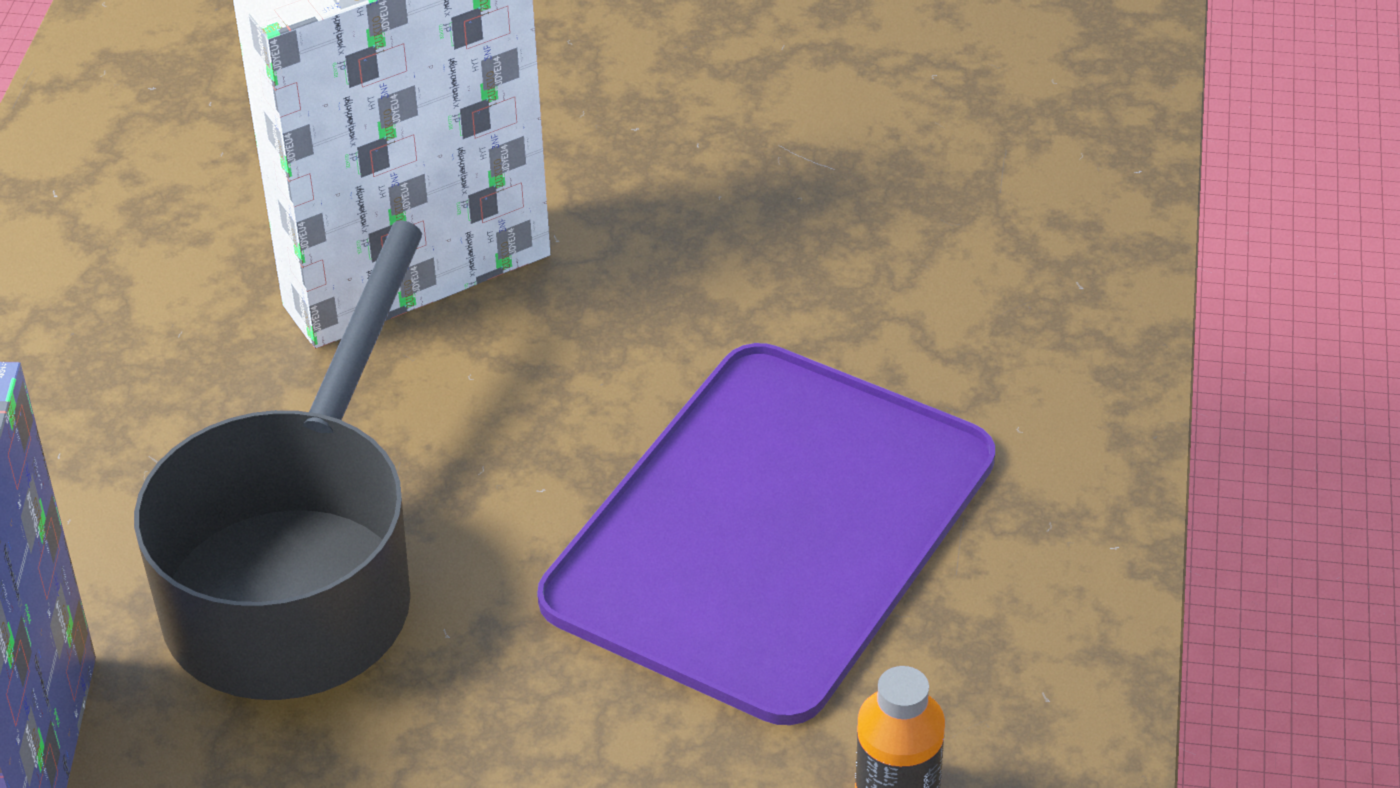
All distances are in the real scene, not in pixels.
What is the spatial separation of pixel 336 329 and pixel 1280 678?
4.373 ft

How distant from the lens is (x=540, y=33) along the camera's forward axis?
2306mm

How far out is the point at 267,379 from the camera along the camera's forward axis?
6.646 feet

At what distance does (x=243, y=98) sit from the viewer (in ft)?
7.389

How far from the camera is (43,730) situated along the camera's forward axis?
5.618 ft

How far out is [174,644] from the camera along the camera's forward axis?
182.4 centimetres

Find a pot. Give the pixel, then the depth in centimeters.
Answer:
[284, 531], 191.6 centimeters

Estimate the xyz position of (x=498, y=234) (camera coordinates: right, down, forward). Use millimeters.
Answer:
(-147, -116, 2072)

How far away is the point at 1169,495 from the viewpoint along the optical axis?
6.340 ft

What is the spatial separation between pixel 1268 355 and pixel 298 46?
1751 mm

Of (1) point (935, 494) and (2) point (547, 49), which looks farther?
(2) point (547, 49)

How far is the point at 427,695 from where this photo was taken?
1.818 meters

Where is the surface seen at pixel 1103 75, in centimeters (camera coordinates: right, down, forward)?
(32.1, -25.3, 225.6)

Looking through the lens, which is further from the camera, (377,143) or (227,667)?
(377,143)

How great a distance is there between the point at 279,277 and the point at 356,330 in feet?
0.582

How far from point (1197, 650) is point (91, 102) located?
1366mm

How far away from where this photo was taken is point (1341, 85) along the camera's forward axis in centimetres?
369.1
